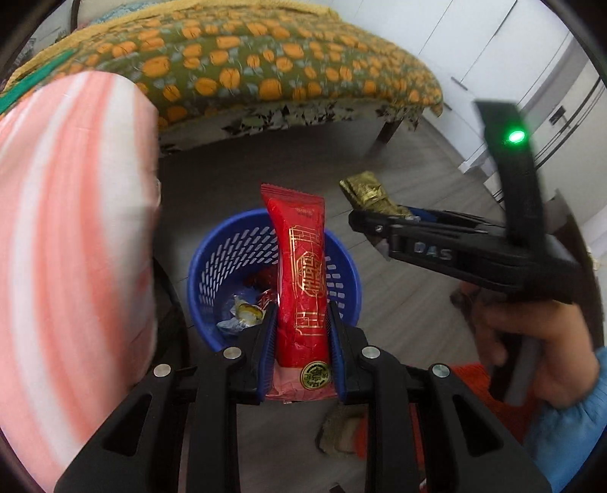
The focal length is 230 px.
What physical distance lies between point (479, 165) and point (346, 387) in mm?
2117

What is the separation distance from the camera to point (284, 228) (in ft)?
0.39

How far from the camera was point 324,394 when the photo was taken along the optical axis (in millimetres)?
95

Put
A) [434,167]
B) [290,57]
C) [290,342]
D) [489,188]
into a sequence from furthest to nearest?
[489,188], [434,167], [290,57], [290,342]

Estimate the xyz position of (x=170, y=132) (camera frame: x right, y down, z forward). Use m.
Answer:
(-0.307, -0.281, 0.423)

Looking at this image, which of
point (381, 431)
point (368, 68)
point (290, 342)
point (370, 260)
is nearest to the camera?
point (381, 431)

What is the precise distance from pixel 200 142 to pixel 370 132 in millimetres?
895

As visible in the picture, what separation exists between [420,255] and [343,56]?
1.997ft

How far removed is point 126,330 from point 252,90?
45.5cm

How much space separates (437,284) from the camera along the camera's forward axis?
75.2 centimetres

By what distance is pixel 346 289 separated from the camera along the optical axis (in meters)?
0.38

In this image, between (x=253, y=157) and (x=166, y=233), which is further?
(x=253, y=157)

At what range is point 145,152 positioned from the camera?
11.0 centimetres

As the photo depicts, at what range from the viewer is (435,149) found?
126.9 cm

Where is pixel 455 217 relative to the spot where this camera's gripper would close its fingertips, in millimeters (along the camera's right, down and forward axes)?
(130, -65, 34)

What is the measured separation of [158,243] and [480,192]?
73.36 inches

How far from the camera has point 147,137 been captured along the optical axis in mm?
116

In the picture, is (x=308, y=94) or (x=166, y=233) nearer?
(x=308, y=94)

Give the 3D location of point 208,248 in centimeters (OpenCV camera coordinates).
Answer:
(-13.8, -0.9, 32.2)

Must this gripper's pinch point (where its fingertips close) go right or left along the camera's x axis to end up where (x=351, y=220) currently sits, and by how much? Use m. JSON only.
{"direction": "right", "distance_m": 0.041}

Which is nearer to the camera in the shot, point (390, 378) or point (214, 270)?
point (390, 378)

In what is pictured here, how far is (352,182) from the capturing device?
0.668ft

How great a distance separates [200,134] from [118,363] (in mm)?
572

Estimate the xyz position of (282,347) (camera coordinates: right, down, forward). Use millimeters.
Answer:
(-9, 43, 100)

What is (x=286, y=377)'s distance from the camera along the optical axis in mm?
93

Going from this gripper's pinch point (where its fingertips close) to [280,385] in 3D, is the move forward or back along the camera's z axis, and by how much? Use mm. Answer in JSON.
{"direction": "back", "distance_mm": 38}

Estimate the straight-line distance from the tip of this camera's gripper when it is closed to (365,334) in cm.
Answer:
53.4
